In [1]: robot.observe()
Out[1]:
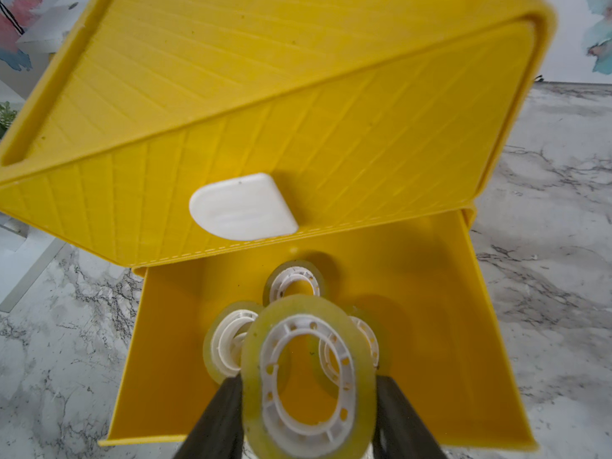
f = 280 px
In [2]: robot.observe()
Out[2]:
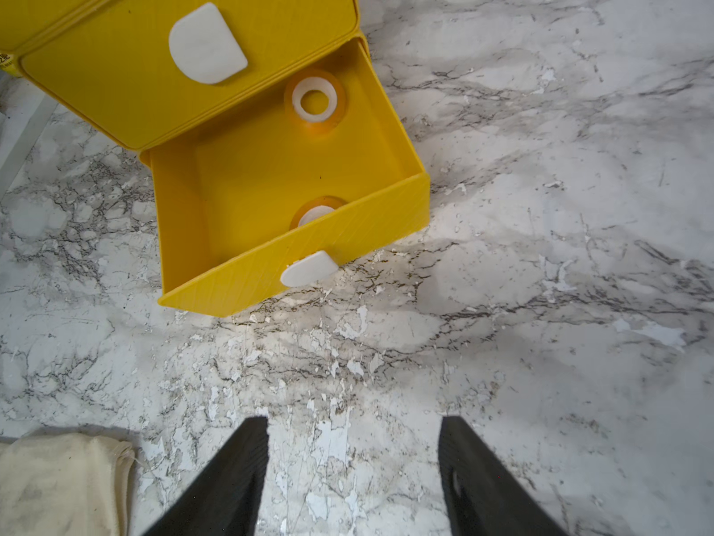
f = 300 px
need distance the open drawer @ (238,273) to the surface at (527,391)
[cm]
About 18.9 cm
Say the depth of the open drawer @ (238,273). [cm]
About 18.8 cm
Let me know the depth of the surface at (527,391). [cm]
About 18.4 cm
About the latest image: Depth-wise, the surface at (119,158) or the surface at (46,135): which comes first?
The surface at (119,158)
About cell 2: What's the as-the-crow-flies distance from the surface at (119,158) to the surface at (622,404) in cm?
About 49.3 cm
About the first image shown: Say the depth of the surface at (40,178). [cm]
About 9.4 cm
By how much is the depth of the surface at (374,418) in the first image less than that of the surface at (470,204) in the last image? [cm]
14.3 cm
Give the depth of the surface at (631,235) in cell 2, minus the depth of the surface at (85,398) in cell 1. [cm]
-10.1 cm
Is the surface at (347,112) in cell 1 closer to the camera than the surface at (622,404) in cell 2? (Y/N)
Y
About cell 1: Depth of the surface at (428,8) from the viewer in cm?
About 7.7 cm
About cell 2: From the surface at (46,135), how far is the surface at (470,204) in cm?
About 55.0 cm
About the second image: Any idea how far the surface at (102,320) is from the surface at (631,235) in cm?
About 42.7 cm
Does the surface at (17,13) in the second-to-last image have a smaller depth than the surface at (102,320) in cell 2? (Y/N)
N
